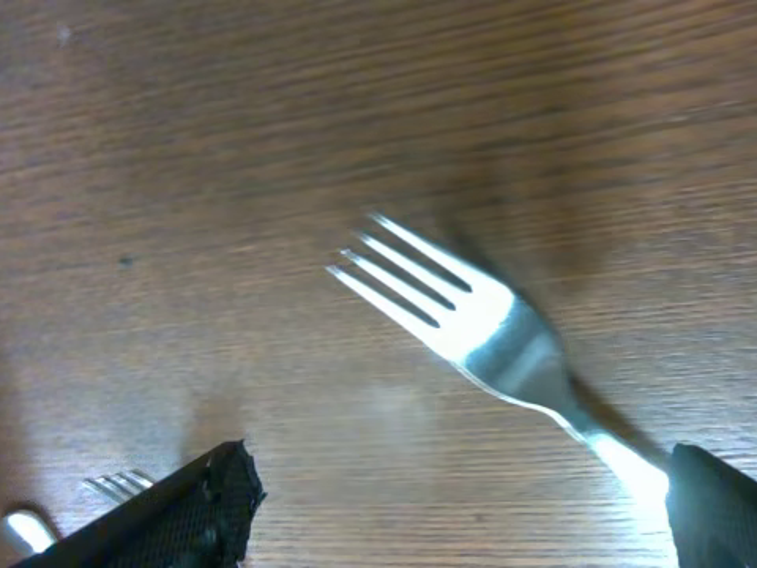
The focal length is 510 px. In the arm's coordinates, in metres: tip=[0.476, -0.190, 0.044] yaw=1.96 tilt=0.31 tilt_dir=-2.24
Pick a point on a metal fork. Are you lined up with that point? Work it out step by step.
Metal fork: pixel (480, 325)
Going straight down, the gripper lands at: (483, 380)
Error right in the picture ≈ -0.001 m
Error up in the picture ≈ 0.016 m
Picture right, in the arm's axes = (cos(yaw), sin(yaw)) = (cos(1.96), sin(1.96)) = (-0.379, 0.925)
Picture up, in the arm's axes = (-sin(yaw), cos(yaw)) = (-0.925, -0.379)
Move = error right * picture right + error up * picture up = -0.001 * (-0.379, 0.925) + 0.016 * (-0.925, -0.379) = (-0.014, -0.007) m
Target = tip + move = (0.476, -0.190) + (-0.014, -0.007) = (0.462, -0.197) m
Length of the move = sqrt((-0.014)^2 + (-0.007)^2) = 0.016 m
Lined up (within 0.02 m)? 0.016 < 0.02, so yes
